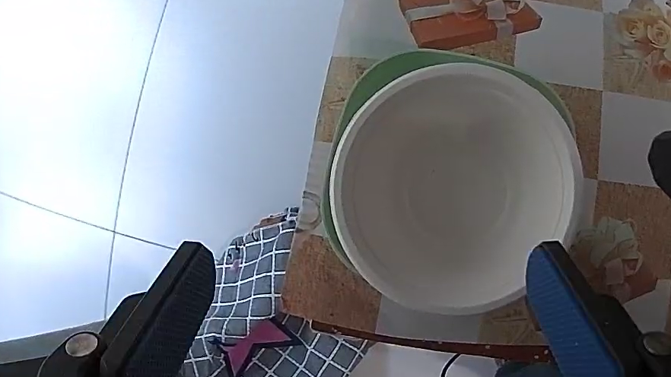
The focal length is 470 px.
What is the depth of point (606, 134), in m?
0.281
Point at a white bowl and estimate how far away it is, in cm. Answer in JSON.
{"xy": [455, 170], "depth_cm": 28.2}
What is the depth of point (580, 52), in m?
0.297
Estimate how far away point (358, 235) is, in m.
0.253
